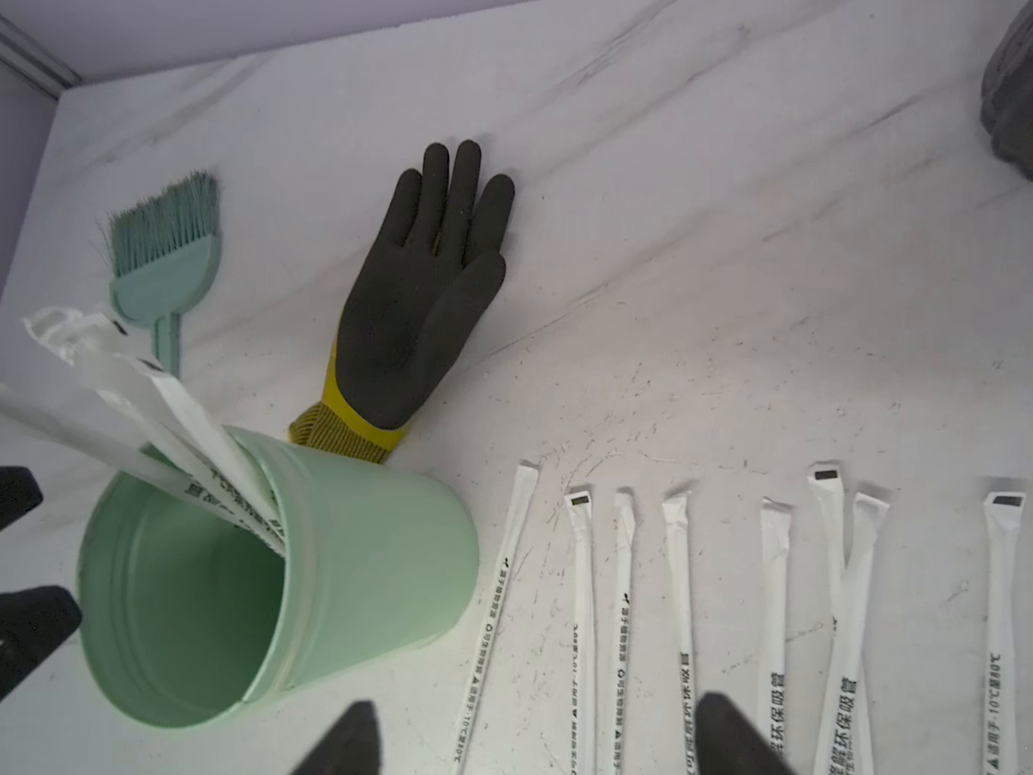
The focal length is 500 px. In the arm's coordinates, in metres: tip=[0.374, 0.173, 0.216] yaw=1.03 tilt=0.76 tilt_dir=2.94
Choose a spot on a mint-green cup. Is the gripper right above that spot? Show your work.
Mint-green cup: pixel (216, 624)
Spot straight below the gripper: (646, 626)
Error right in the picture: about -0.192 m
Error up in the picture: about 0.003 m
Picture right, in the arm's axes = (cos(yaw), sin(yaw)) = (cos(1.03), sin(1.03)) = (0.515, 0.857)
Picture up, in the arm's axes = (-sin(yaw), cos(yaw)) = (-0.857, 0.515)
Move = error right * picture right + error up * picture up = -0.192 * (0.515, 0.857) + 0.003 * (-0.857, 0.515) = (-0.101, -0.163) m
Goal = tip + move = (0.374, 0.173) + (-0.101, -0.163) = (0.273, 0.010) m
Length of the move = sqrt((-0.101)^2 + (-0.163)^2) = 0.192 m
Lined up (within 0.02 m)? 0.192 >= 0.02, so no
